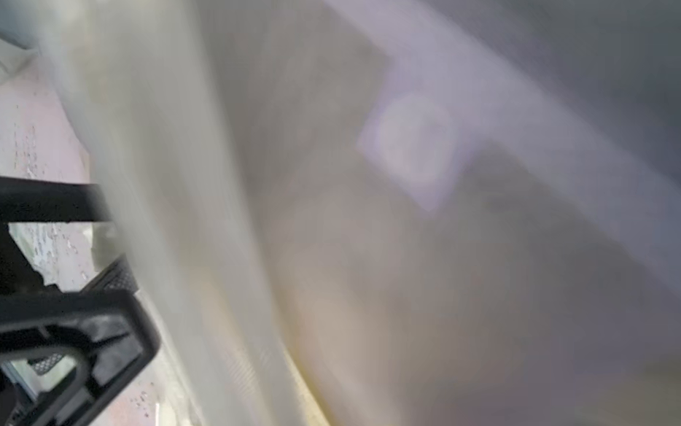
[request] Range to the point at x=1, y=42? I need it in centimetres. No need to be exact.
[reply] About 27 centimetres.
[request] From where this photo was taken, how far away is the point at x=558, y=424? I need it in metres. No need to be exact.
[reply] About 0.14 metres.
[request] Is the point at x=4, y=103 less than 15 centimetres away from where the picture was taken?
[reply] Nope.
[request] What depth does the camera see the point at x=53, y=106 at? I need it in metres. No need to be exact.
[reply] About 0.30 metres.
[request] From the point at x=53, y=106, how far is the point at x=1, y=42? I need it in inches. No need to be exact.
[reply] About 2 inches.
